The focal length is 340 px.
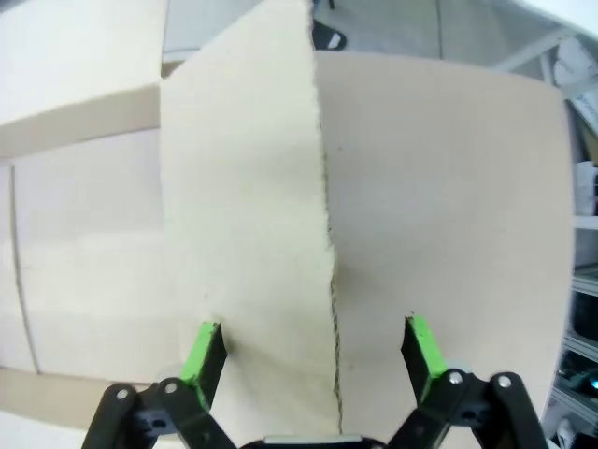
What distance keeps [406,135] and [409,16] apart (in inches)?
41.59

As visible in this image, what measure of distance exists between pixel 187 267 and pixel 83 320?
207 millimetres

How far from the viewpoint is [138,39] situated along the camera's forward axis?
0.185 meters

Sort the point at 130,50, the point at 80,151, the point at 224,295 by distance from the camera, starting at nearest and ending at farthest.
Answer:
the point at 224,295, the point at 130,50, the point at 80,151

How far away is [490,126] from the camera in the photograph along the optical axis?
304mm

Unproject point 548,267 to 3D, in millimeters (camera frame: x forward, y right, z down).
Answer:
(321, 291, 41)

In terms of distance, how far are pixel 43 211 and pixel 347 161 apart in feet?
1.005

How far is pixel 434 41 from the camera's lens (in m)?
1.037

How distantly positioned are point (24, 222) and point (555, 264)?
1.962 ft

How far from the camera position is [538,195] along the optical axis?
314 millimetres

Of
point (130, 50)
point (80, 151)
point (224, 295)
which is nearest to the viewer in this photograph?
point (224, 295)

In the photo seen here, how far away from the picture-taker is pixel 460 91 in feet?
0.980

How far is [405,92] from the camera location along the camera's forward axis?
11.62 inches

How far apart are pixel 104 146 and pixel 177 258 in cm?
17.9

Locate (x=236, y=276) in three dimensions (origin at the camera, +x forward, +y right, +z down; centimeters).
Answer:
(14.4, -2.7, 1.9)

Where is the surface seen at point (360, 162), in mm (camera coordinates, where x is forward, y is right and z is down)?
(296, 54, -63)

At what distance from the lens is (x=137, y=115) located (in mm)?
239

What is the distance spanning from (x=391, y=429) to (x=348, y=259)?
0.200m

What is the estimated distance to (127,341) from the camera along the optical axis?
11.38 inches

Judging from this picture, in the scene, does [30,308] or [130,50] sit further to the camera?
[30,308]

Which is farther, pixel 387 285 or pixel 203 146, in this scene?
pixel 387 285

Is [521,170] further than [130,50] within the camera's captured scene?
Yes

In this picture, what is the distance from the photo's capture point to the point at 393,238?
303 millimetres
